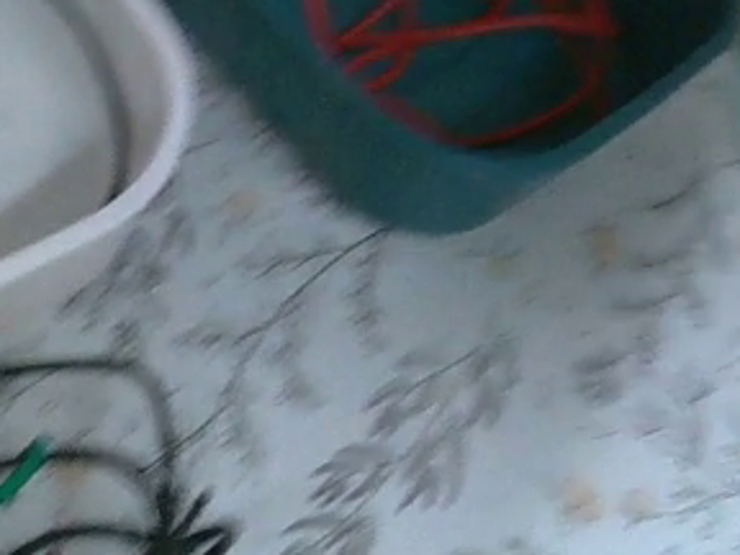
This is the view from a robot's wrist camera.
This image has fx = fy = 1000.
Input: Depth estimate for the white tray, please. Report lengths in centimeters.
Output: 27.1
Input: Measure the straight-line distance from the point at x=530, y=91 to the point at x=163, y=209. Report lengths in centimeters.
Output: 14.6
